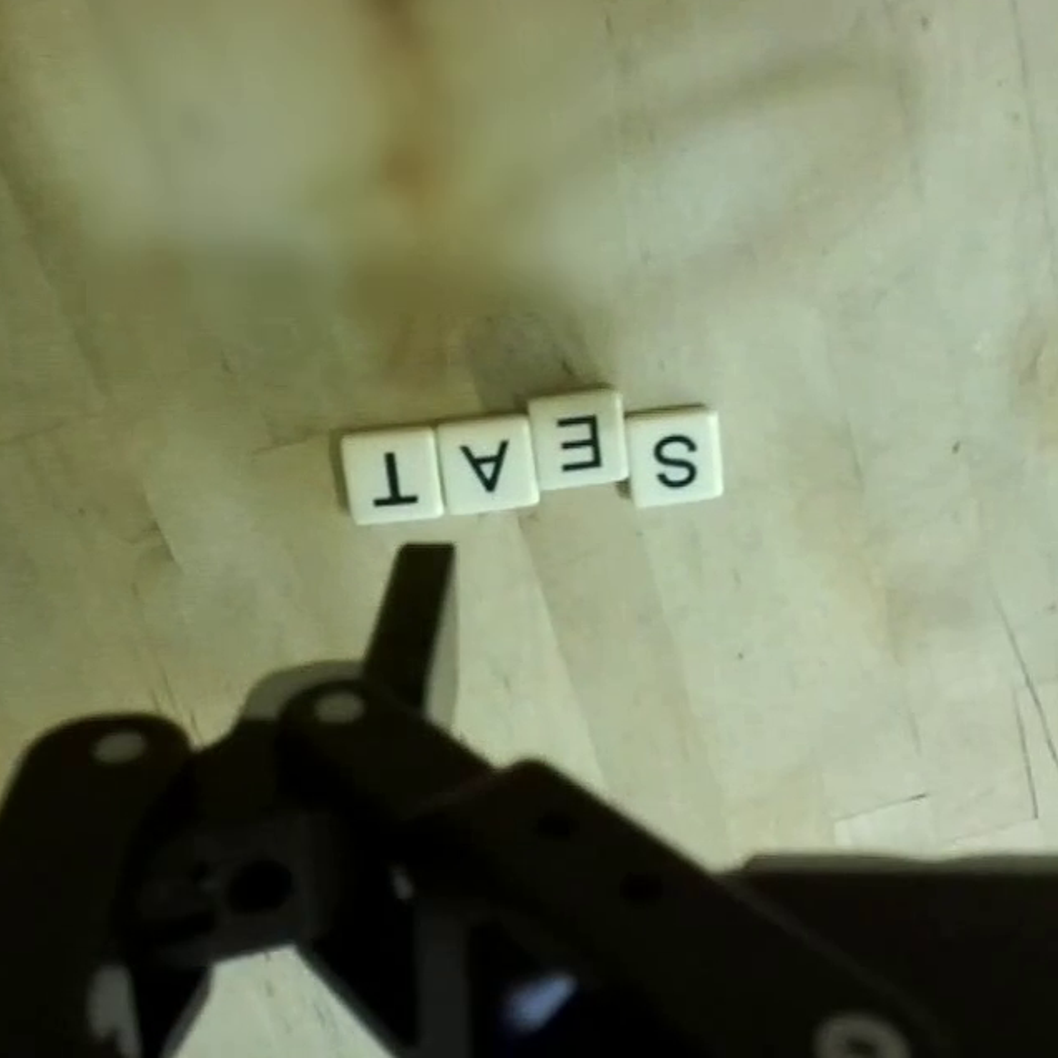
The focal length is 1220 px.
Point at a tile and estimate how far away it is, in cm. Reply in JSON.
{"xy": [484, 445], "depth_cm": 24.3}
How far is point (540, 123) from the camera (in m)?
0.227
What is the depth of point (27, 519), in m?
0.245
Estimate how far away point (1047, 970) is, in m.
0.085
